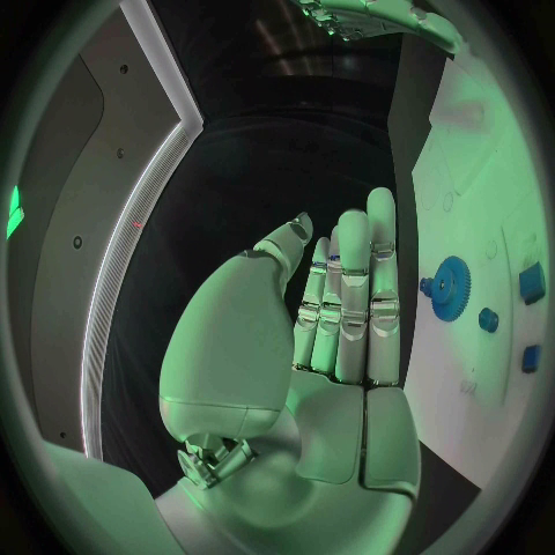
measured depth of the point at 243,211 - 31.9 inches
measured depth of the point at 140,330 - 30.8 inches
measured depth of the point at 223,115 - 44.6 inches
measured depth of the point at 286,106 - 37.1 inches
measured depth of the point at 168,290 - 31.8 inches
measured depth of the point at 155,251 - 36.2 inches
